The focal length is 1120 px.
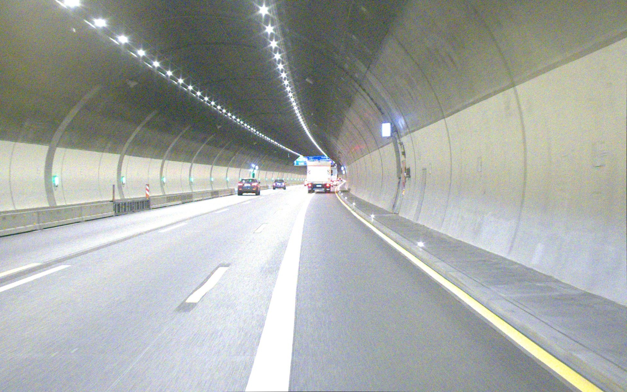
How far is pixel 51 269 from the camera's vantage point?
58.7 ft

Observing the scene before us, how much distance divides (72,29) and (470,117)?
20.6 meters

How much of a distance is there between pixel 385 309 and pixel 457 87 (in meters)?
13.9

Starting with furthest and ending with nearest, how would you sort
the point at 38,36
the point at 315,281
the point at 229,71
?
the point at 229,71 > the point at 38,36 > the point at 315,281

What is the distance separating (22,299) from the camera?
13.6 metres

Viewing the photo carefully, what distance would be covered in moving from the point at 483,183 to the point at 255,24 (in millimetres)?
24256

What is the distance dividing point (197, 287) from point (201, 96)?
213ft

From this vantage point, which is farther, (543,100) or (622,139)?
(543,100)

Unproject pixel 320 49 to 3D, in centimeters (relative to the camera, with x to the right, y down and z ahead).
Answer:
(37, -604, 4790)

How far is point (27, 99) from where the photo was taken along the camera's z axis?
150 feet

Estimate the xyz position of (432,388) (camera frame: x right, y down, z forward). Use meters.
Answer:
(0.91, 1.46, 8.38)

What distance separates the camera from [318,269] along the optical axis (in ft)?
61.6

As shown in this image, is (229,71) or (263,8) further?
(229,71)

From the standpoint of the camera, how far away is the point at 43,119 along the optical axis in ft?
165

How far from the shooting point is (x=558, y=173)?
57.2ft

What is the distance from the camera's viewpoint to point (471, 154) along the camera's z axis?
2704cm

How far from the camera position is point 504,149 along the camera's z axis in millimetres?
22232

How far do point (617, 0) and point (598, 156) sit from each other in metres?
2.89

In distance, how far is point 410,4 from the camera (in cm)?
2497

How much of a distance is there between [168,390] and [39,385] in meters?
0.94

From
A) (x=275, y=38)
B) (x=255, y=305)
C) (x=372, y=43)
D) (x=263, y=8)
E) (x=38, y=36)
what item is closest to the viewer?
(x=255, y=305)

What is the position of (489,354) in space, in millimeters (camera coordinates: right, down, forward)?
(1581, 1436, 9951)

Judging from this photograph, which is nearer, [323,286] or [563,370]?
[563,370]
